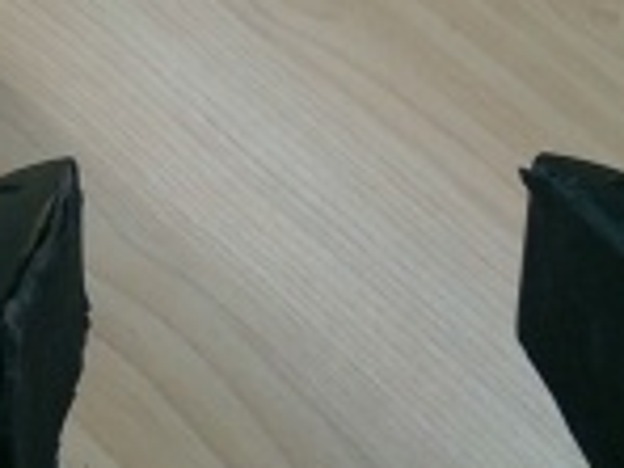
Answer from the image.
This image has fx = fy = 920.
distance from camera to pixel x=558, y=229:
9.6cm
real distance pixel x=605, y=212 to pixel x=326, y=360:
15.1cm
pixel x=343, y=271 → pixel x=478, y=381 length:
4.3cm
range to pixel x=326, y=360:
23.4cm
